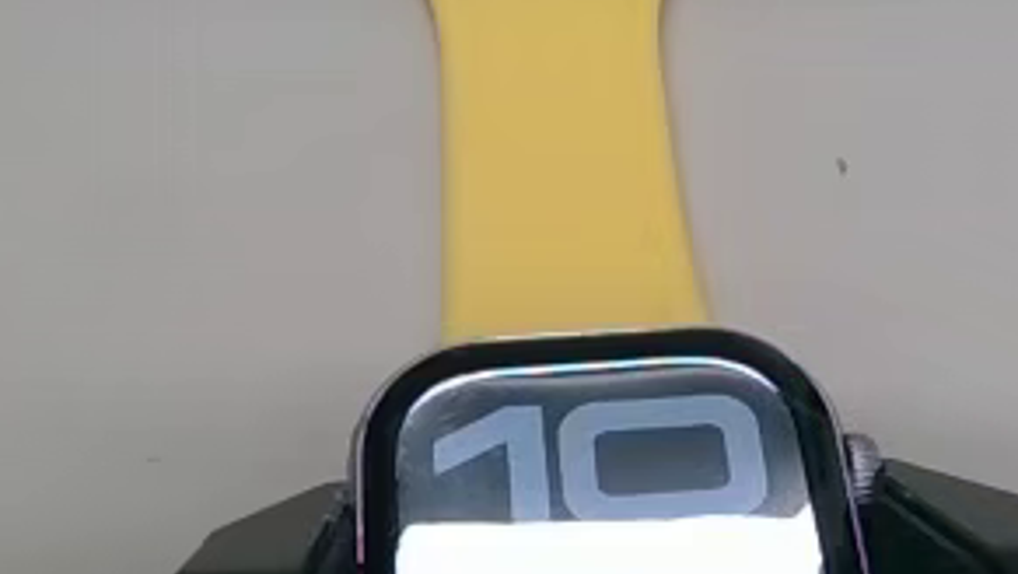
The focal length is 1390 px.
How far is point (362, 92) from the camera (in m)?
0.134
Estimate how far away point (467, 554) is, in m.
0.091
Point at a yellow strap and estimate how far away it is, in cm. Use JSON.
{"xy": [564, 222], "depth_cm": 12.1}
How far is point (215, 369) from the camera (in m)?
0.118
